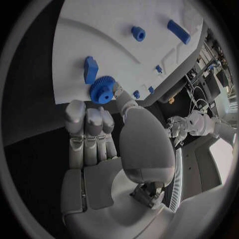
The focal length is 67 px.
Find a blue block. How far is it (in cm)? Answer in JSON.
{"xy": [90, 68], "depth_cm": 6.2}
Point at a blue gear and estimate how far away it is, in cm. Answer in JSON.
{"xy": [102, 89], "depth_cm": 11.7}
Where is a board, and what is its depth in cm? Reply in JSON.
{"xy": [115, 44], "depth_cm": 7.2}
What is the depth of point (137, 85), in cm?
19.7
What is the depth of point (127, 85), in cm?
17.0
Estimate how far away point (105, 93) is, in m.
0.12
